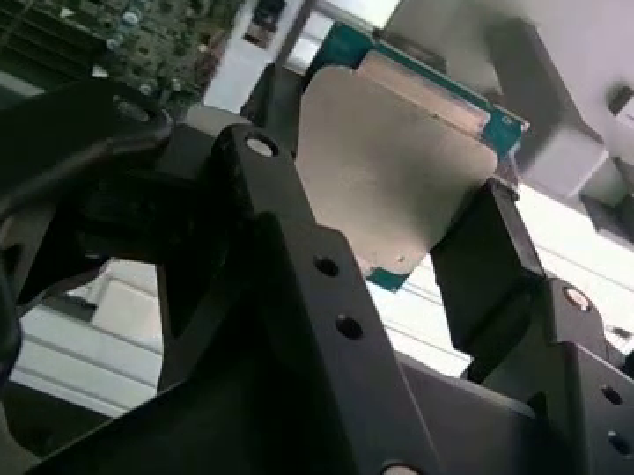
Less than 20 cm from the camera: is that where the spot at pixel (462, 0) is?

No.

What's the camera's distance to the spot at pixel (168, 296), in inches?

4.2

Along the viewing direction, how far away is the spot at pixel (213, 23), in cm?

39.2

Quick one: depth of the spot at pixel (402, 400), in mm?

72

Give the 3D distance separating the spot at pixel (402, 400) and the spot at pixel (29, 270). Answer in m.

0.056

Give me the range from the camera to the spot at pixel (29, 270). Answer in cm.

9.7

